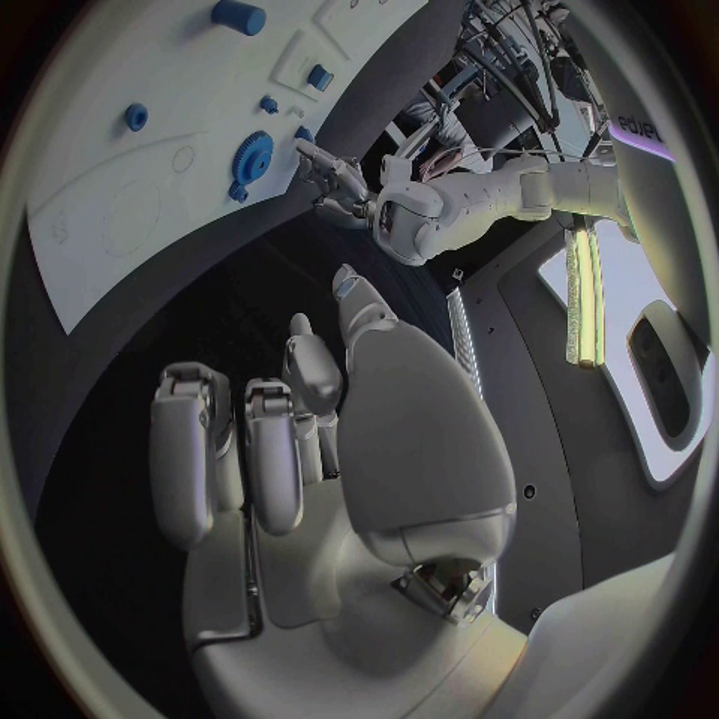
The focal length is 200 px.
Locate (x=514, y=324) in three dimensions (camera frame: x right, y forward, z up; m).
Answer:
(1.477, 1.503, 0.257)

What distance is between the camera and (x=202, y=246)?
0.245 metres

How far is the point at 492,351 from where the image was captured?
158.3 cm

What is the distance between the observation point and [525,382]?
3.917 feet

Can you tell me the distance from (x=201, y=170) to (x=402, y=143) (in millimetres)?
1610

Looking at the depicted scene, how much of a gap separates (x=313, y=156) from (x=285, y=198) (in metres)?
0.188

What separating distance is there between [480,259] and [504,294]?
734mm

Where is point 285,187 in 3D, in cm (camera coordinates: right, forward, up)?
(-13.5, 33.2, 27.1)

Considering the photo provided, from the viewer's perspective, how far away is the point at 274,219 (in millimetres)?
417

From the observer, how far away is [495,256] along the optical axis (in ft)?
7.077

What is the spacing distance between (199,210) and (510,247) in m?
3.002

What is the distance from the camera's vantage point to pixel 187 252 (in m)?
0.218

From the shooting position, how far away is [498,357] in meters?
1.507

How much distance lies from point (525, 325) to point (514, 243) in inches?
48.30

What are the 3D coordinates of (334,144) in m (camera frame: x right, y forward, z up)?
(-0.042, 0.354, 0.385)

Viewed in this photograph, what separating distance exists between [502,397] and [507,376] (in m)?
0.157

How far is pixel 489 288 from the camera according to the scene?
1996mm

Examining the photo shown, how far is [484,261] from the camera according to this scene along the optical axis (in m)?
2.257
